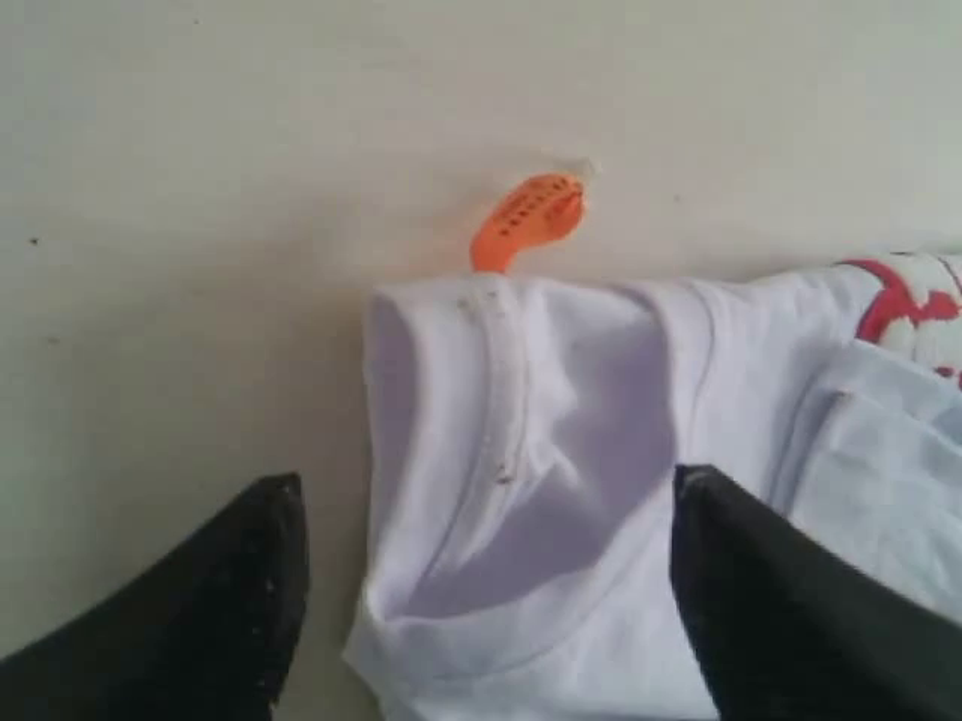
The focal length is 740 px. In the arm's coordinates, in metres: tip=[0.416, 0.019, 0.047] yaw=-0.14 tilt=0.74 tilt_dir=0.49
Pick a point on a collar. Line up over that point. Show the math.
Collar: pixel (504, 377)
Spot straight below the gripper: (402, 499)
Gap right in the image ≈ 0.019 m
Gap up in the image ≈ 0.024 m
Image right, in the arm's axes = (cos(yaw), sin(yaw)) = (cos(-0.14), sin(-0.14)) = (0.990, -0.140)
Image up, in the arm's axes = (-sin(yaw), cos(yaw)) = (0.140, 0.990)
Move = gap right * image right + gap up * image up = 0.019 * (0.990, -0.140) + 0.024 * (0.140, 0.990) = (0.022, 0.021) m
Goal = tip + move = (0.416, 0.019) + (0.022, 0.021) = (0.438, 0.040) m
Length of the move = sqrt(0.022^2 + 0.021^2) = 0.030 m
Lined up already (within 0.02 m)? 0.030 >= 0.02, so no
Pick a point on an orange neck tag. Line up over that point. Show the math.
Orange neck tag: pixel (526, 218)
Spot straight below the gripper: (402, 499)
Gap right in the image ≈ 0.045 m
Gap up in the image ≈ 0.063 m
Image right, in the arm's axes = (cos(yaw), sin(yaw)) = (cos(-0.14), sin(-0.14)) = (0.990, -0.140)
Image up, in the arm's axes = (-sin(yaw), cos(yaw)) = (0.140, 0.990)
Move = gap right * image right + gap up * image up = 0.045 * (0.990, -0.140) + 0.063 * (0.140, 0.990) = (0.053, 0.056) m
Goal = tip + move = (0.416, 0.019) + (0.053, 0.056) = (0.469, 0.075) m
Length of the move = sqrt(0.053^2 + 0.056^2) = 0.077 m
Lined up already (within 0.02 m)? 0.077 >= 0.02, so no
